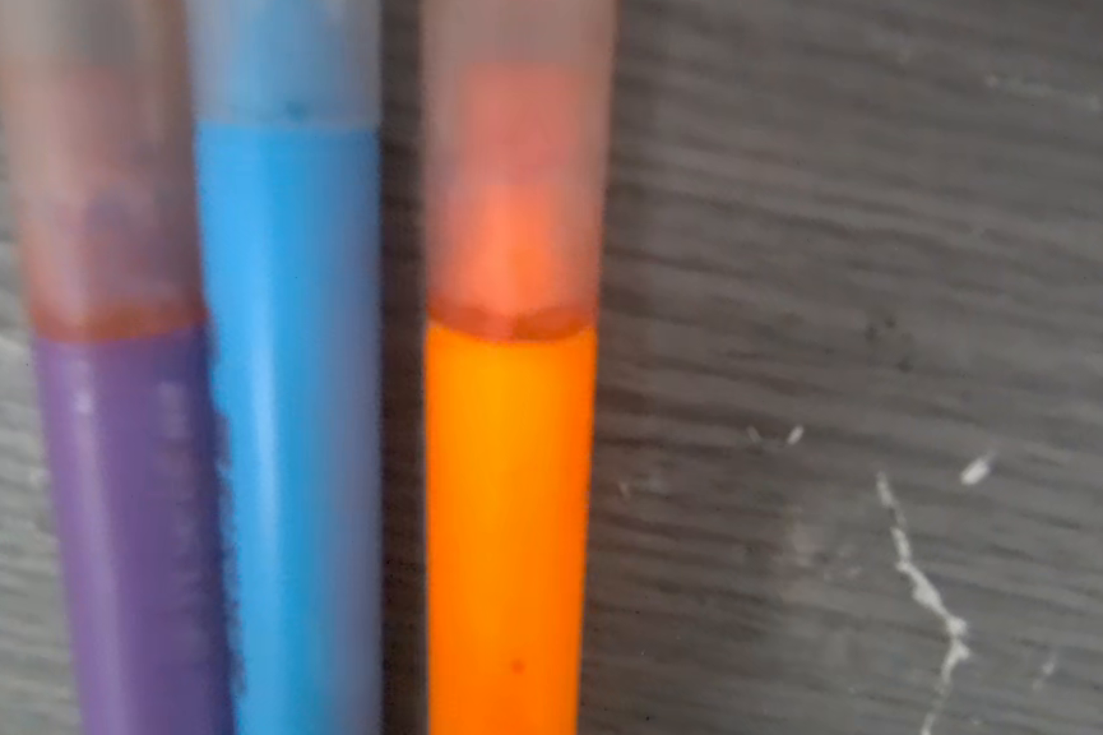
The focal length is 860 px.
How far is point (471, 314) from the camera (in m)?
0.07
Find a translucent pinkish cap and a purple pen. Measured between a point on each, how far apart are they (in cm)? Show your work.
Translucent pinkish cap: at (89, 246), depth ≈ 6.8 cm
Purple pen: at (115, 518), depth ≈ 7.5 cm
Gap across the image ≈ 2.1 cm
Depth gap = 7.5 − 6.8 = 0.7 cm
Straight-line distance = √(gap across the image² + depth gap²) = √(2.1² + 0.7²) = 2.2 cm
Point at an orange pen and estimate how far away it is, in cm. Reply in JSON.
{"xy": [506, 576], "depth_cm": 7.3}
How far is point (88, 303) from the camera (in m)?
0.07
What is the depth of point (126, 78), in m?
0.07
